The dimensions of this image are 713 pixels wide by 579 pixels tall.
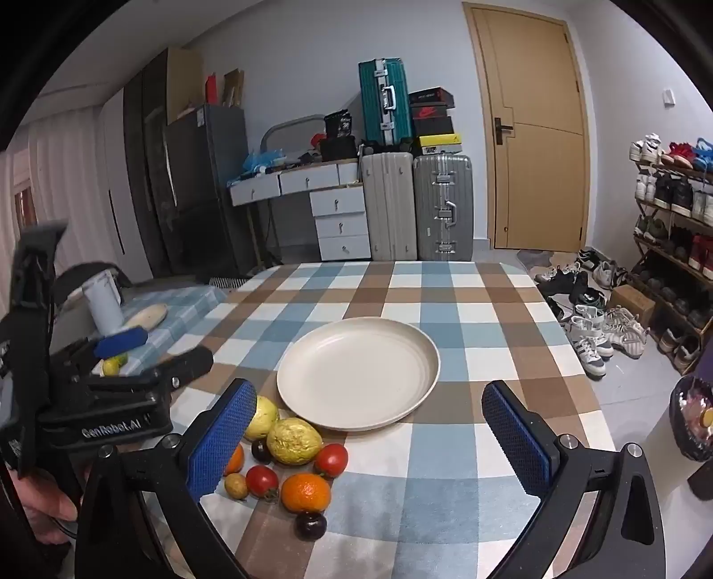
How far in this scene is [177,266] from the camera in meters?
2.167

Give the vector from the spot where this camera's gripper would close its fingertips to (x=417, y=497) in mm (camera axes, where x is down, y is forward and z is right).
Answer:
(128, 65, 40)

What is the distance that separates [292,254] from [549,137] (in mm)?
2424

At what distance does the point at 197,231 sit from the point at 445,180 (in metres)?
1.931

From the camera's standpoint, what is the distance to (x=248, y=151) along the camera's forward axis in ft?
6.327

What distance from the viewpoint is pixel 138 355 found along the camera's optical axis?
567mm

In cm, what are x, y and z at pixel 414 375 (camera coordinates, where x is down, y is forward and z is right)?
(8.3, 32.7, 5.5)

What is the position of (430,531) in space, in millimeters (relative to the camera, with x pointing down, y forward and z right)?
(181, 163, 49)

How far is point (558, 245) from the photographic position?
1961 millimetres

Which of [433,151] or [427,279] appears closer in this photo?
[427,279]

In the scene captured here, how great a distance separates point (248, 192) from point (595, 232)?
2854 millimetres

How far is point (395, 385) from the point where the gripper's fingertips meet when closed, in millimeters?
198

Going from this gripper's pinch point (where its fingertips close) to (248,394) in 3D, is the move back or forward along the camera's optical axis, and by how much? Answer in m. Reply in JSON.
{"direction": "back", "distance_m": 0.034}

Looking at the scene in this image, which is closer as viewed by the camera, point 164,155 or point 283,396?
point 283,396

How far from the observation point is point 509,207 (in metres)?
1.901

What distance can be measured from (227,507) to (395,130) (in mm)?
1768

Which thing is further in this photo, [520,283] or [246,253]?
[246,253]

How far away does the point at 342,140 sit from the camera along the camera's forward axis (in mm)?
1469

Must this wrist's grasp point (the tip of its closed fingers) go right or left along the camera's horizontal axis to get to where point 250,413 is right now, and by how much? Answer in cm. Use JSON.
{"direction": "left", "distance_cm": 4.8}

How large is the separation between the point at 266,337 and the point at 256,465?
0.857 ft

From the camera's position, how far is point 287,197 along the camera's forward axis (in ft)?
6.729

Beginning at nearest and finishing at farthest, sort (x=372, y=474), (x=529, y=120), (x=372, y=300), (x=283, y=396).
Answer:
1. (x=372, y=474)
2. (x=283, y=396)
3. (x=372, y=300)
4. (x=529, y=120)

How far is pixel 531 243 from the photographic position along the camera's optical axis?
2.009 metres

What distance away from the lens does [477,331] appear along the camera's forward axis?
0.396m

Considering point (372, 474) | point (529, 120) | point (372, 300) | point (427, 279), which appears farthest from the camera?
point (529, 120)

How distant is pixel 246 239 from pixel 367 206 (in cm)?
108.9

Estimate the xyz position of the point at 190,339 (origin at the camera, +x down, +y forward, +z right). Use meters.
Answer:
(0.062, 0.452, -0.351)
